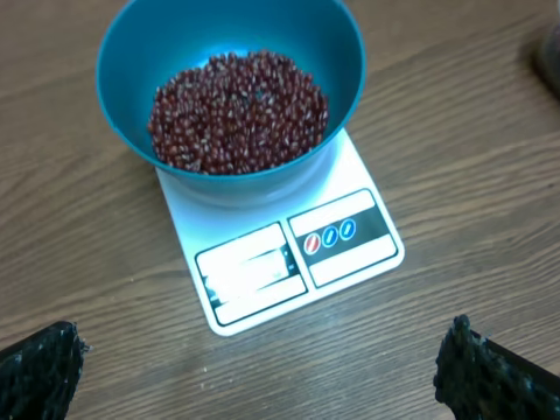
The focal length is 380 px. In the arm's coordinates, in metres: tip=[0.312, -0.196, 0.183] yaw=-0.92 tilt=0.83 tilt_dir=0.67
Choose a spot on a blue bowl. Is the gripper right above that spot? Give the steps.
Blue bowl: at (230, 53)
Where the gripper would land: (269, 354)
Gap right in the image ≈ -0.033 m
Gap up in the image ≈ 0.229 m
Image right, in the arm's axes = (cos(yaw), sin(yaw)) = (cos(-0.92), sin(-0.92)) = (0.606, -0.796)
Image up, in the arm's axes = (-sin(yaw), cos(yaw)) = (0.796, 0.606)
Move = gap right × image right + gap up × image up = -0.033 × (0.606, -0.796) + 0.229 × (0.796, 0.606) = (0.162, 0.165) m
Goal = tip + move = (0.312, -0.196) + (0.162, 0.165) = (0.474, -0.031) m
Length of the move = √(0.162² + 0.165²) = 0.231 m
Lined up (within 0.02 m)? 0.231 ≥ 0.02, so no
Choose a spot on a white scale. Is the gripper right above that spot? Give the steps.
White scale: at (288, 263)
Where the gripper would land: (269, 354)
Gap right in the image ≈ 0.014 m
Gap up in the image ≈ 0.063 m
Image right, in the arm's axes = (cos(yaw), sin(yaw)) = (cos(-0.92), sin(-0.92)) = (0.606, -0.796)
Image up, in the arm's axes = (-sin(yaw), cos(yaw)) = (0.796, 0.606)
Move = gap right × image right + gap up × image up = 0.014 × (0.606, -0.796) + 0.063 × (0.796, 0.606) = (0.059, 0.027) m
Goal = tip + move = (0.312, -0.196) + (0.059, 0.027) = (0.371, -0.169) m
Length of the move = √(0.059² + 0.027²) = 0.065 m
Lined up (within 0.02 m)? 0.065 ≥ 0.02, so no
